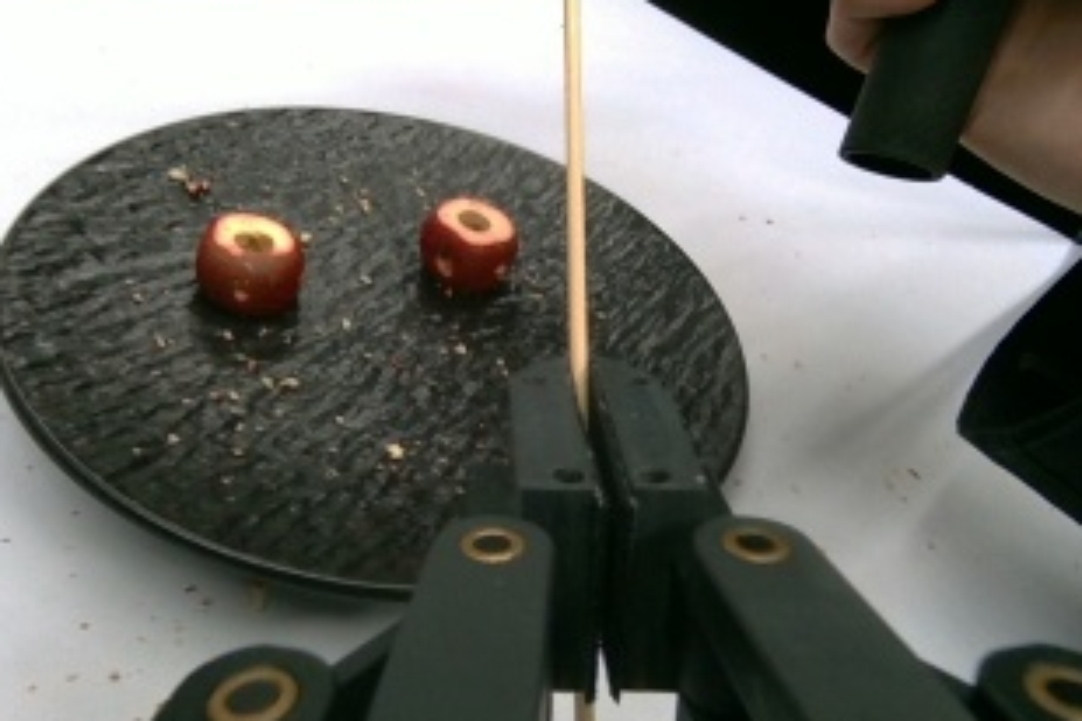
The red cored fruit @ (250, 250) should sit in the middle of the final image. Adding canvas is not allowed, only trimming: which side, right or left?
A: left B: right
=> B
Would you need to subtract from the red cored fruit @ (250, 250)'s x-coordinate to reach the centre's x?
A: yes B: no
=> B
